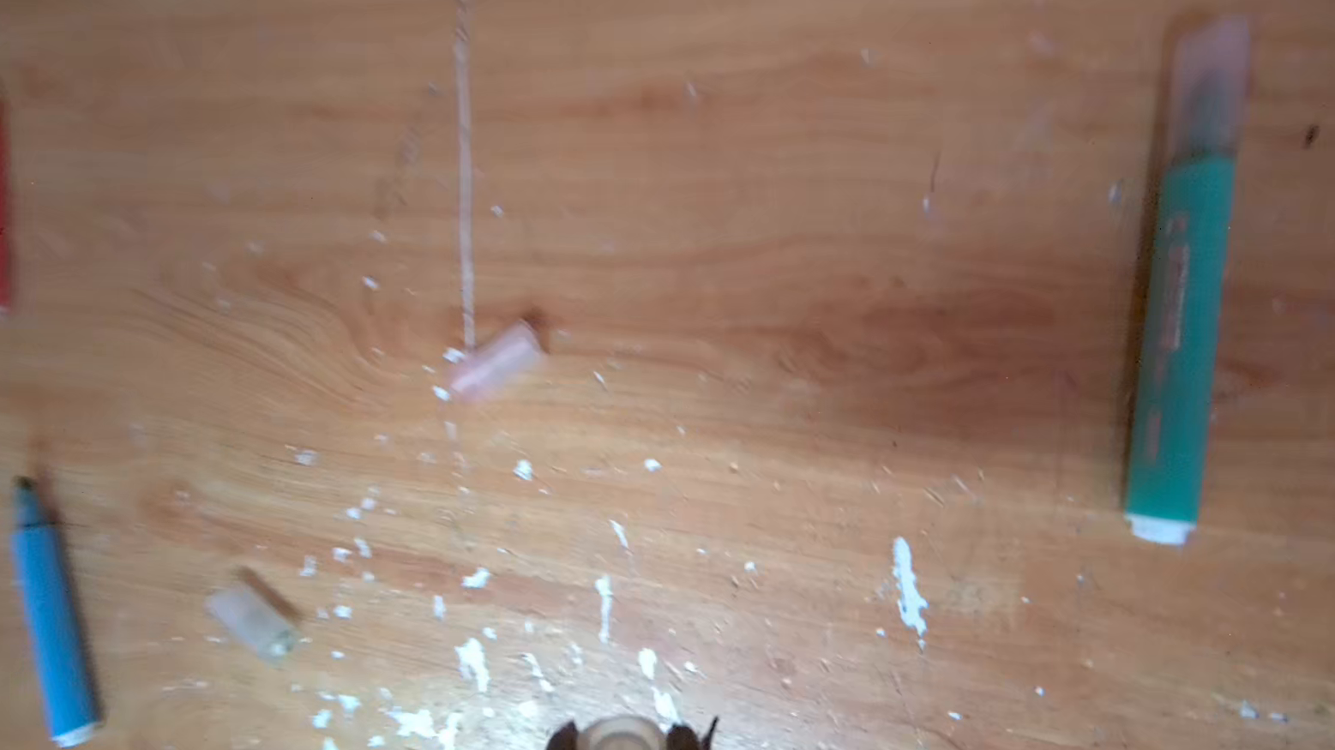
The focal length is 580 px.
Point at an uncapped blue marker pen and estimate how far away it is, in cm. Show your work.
Position in the image: (56, 619)
Opposite edges: (25, 476), (80, 743)
Apparent size = sqrt((80 - 25)**2 + (743 - 476)**2) = 273 px
Physical size ~ 12.5 cm
Distance = focal length * physical size / apparent size = 580 * 12.5 / 273 = 26.6 cm
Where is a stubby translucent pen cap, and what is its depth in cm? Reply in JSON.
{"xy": [497, 362], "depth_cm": 21.6}
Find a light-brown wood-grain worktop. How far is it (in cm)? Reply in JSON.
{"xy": [797, 199], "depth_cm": 19.7}
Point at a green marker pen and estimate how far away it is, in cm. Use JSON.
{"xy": [1175, 332], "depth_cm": 15.9}
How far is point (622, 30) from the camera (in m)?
0.215
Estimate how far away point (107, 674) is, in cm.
27.7
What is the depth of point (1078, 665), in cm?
17.3
